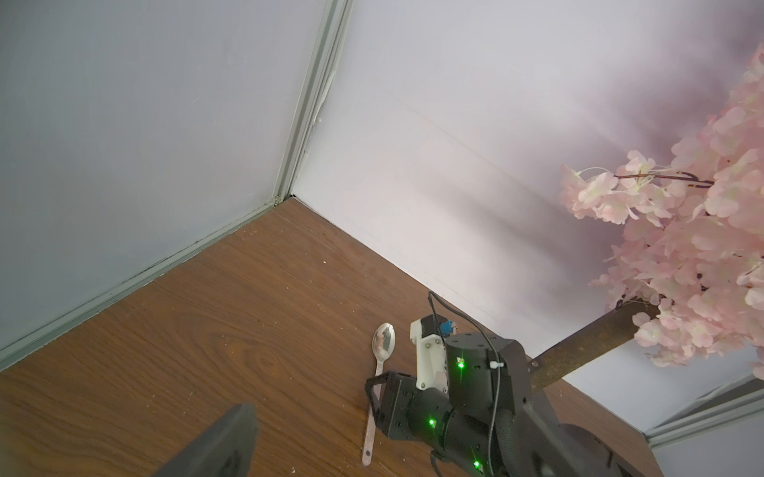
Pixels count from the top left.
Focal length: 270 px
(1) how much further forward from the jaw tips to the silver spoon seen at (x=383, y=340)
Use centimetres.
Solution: 30.0 cm from the fingertips.
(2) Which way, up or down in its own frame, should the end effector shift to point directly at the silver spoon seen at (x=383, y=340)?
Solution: Move the gripper down.
